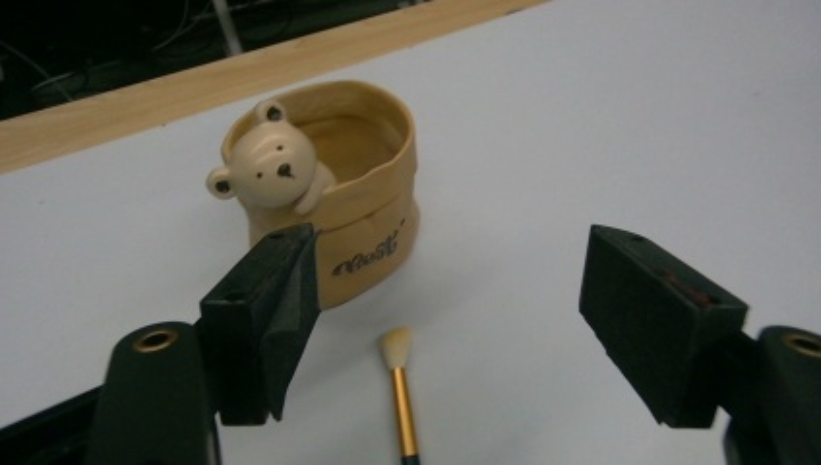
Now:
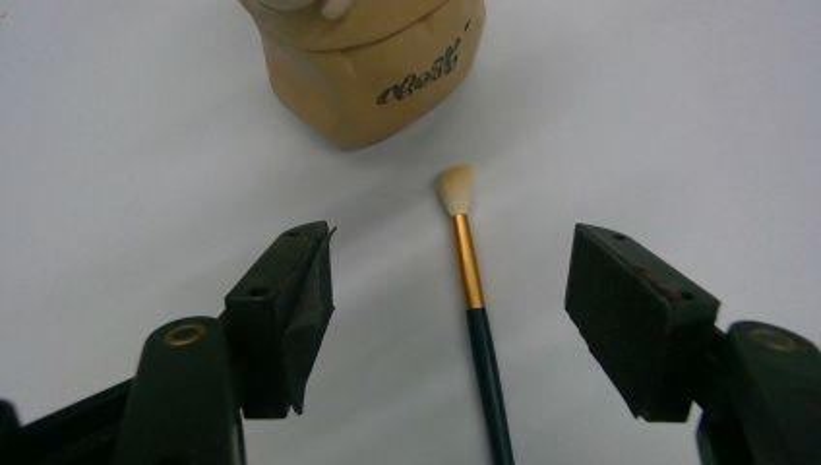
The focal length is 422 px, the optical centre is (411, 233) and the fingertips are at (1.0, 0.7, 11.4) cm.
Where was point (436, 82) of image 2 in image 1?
[380, 261]
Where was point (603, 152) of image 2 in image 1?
[518, 316]
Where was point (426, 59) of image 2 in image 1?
[371, 243]
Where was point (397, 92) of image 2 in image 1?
[349, 266]
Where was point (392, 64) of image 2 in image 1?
[344, 246]
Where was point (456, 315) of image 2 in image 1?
[392, 464]
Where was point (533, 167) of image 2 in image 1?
[460, 330]
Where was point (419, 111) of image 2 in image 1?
[366, 284]
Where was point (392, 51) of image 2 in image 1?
[344, 237]
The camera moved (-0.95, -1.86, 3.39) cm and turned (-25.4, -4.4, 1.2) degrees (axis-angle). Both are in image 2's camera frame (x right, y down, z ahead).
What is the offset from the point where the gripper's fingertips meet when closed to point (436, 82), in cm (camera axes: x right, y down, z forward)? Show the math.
In image 1: (380, 261)
Lens distortion: small
With the camera's turn undone = (380, 261) rotated by (25.4, 4.4, -1.2) degrees = (410, 66)
Disparity in x = 410 - 436 = -26 px
Pixels from centre = 410 - 411 = -1 px
Depth = (focal length * move right - pixels from centre * move ahead) / disparity = (422 * (-0.95) - (-1) * 3.39) / (-26) = (-400.9 - (-3.39)) / (-26) = -397.51 / (-26) = 15.3 cm
Right of the camera = (x - centre x) * depth / focal length = (436 - 411) * 15.3 / 422 = 0.9 cm
Down from the camera = (y - centre y) * depth / focal length = (82 - 233) * 15.3 / 422 = -5.5 cm
From the fingertips = (right, down, depth) - fingertips = (0.9, -5.5, 15.3) - (1.0, 0.7, 11.4) = (-0.1, -6.2, 3.9) cm
Between the fingers? no
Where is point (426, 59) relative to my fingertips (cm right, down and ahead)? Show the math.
In image 1: (371, 243)
Lens distortion: small
With the camera's turn undone = (371, 243) rotated by (25.4, 4.4, -1.2) degrees = (400, 46)
Disparity in x = 400 - 426 = -26 px
Pixels from centre = 400 - 411 = -11 px
Depth = (focal length * move right - pixels from centre * move ahead) / disparity = (422 * (-0.95) - (-11) * 3.39) / (-26) = (-400.9 - (-37.29)) / (-26) = -363.61 / (-26) = 14.0 cm
Right of the camera = (x - centre x) * depth / focal length = (426 - 411) * 14.0 / 422 = 0.5 cm
Down from the camera = (y - centre y) * depth / focal length = (59 - 233) * 14.0 / 422 = -5.8 cm
From the fingertips = (right, down, depth) - fingertips = (0.5, -5.8, 14.0) - (1.0, 0.7, 11.4) = (-0.5, -6.5, 2.6) cm
Between the fingers? no
